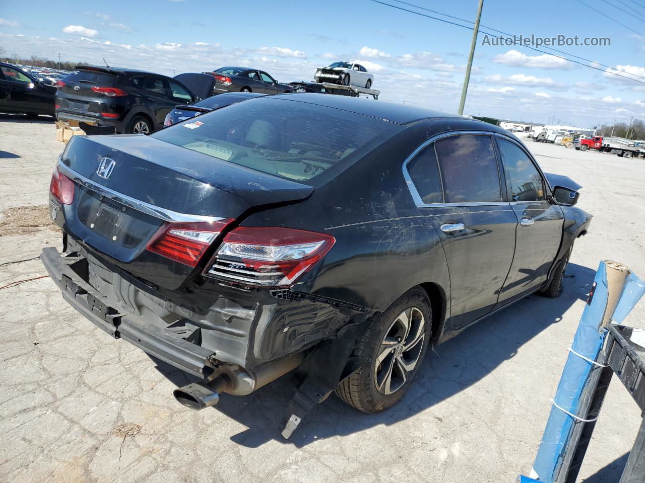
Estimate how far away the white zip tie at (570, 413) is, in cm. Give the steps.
Endpoints: (550, 401), (598, 418)
True size: about 21.8 cm
Size in pixels = sqrt((598 - 550)^2 + (418 - 401)^2) = 51 px
Focal length: about 480 px
Distance = focal length * true size / size in pixels = 480 * 21.8 / 51 = 205.2 cm
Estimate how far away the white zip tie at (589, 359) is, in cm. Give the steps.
Endpoints: (568, 349), (604, 367)
True size: about 16.4 cm
Size in pixels = sqrt((604 - 568)^2 + (367 - 349)^2) = 40 px
Distance = focal length * true size / size in pixels = 480 * 16.4 / 40 = 196.8 cm
